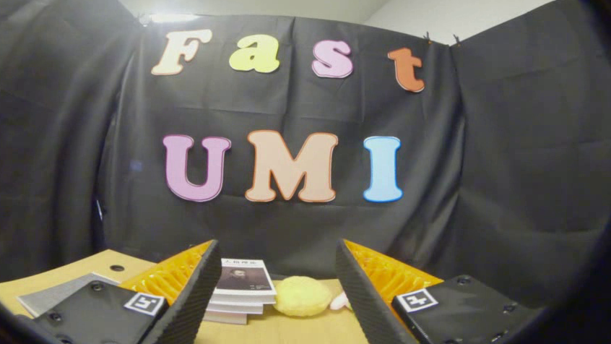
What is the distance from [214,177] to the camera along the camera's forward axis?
3.160 ft

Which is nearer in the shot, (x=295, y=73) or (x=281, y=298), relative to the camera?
(x=281, y=298)

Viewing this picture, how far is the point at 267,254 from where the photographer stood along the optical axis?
957 millimetres

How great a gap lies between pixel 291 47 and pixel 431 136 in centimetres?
86.2

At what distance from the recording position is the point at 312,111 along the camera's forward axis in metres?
1.024

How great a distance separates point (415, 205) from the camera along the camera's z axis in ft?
3.173

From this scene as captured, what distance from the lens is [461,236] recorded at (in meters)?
0.887

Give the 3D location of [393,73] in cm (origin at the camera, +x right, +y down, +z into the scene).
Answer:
(47.3, -57.4, 107.9)

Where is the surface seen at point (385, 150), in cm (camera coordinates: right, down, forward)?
(35.9, -10.3, 101.7)

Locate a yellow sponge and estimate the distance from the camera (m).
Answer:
(303,297), 0.553 m

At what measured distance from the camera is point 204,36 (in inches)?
40.36

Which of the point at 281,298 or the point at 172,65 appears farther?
the point at 172,65

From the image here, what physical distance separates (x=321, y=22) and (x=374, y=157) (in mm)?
923

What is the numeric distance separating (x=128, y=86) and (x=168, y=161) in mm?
557

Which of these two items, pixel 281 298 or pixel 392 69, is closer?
pixel 281 298

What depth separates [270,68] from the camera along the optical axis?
103.3 cm

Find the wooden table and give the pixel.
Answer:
(300, 337)

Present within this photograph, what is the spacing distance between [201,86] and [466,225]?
146.1 cm

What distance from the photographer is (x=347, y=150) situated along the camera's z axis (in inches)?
40.13
